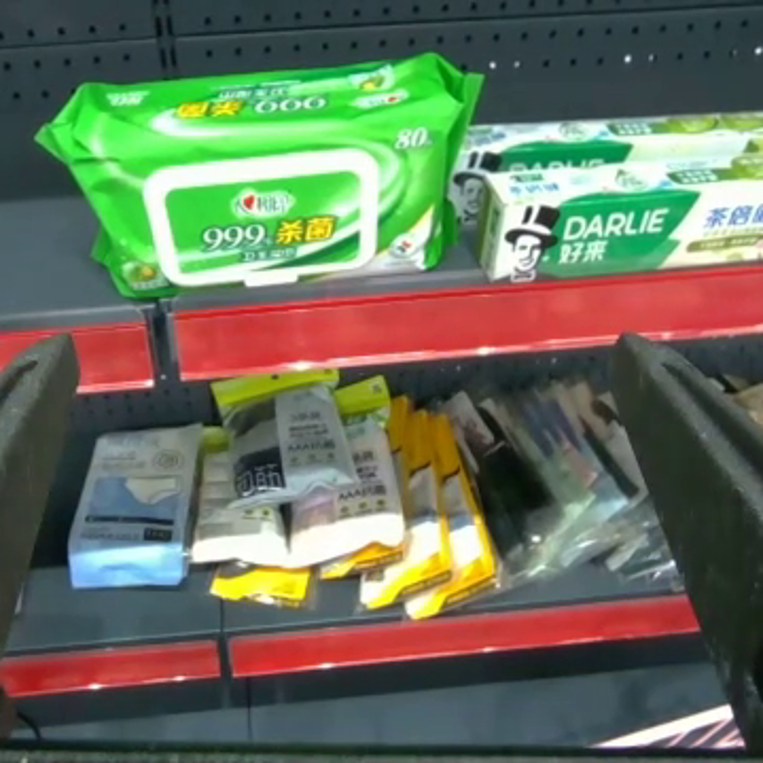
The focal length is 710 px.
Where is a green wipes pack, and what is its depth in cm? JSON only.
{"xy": [261, 179], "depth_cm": 33.4}
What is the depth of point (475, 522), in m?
0.723
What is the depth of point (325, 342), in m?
0.397
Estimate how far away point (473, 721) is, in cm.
96.3
